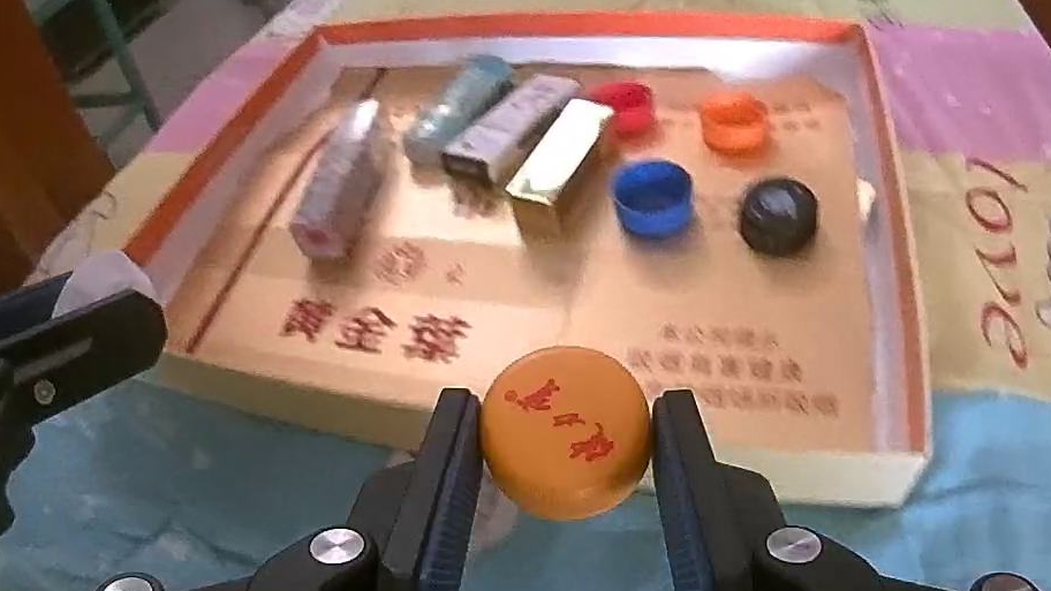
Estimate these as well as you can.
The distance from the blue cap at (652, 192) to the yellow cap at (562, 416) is 6.3 in.
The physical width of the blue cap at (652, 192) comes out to 1.1 in.
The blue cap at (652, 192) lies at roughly 10.5 in from the camera.
